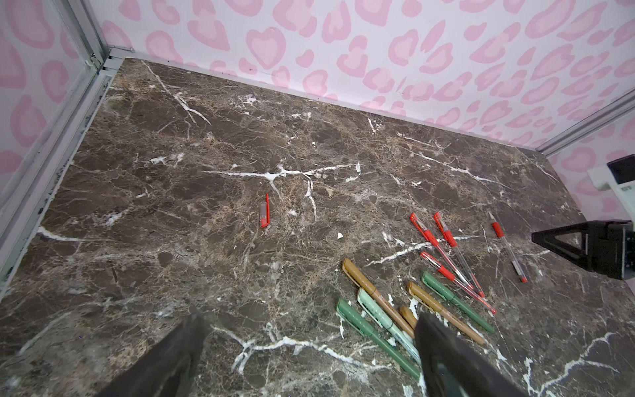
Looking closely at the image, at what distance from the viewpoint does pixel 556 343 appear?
38.6 centimetres

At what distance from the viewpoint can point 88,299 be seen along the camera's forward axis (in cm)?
23.2

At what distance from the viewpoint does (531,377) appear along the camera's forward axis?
34.4 cm

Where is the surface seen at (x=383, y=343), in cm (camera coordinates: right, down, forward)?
(9.5, 17.8, 29.0)

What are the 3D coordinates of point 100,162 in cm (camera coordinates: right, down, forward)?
(-27.9, -4.4, 29.5)

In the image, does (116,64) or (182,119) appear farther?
(116,64)

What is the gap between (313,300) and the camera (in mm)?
298

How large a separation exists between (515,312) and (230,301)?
0.480m

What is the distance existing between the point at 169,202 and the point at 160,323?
0.137 m

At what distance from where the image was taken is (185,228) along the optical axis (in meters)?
0.291

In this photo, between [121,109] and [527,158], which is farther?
[527,158]

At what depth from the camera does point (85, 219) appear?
10.32 inches

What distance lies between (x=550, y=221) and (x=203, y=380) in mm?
778

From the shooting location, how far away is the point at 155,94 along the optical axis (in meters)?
0.368

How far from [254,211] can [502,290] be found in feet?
1.509

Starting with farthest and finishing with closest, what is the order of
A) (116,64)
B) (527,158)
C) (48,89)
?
(527,158) > (116,64) > (48,89)

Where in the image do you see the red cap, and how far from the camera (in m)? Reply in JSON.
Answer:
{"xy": [264, 211], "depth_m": 0.329}

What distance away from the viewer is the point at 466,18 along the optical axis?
16.06 inches
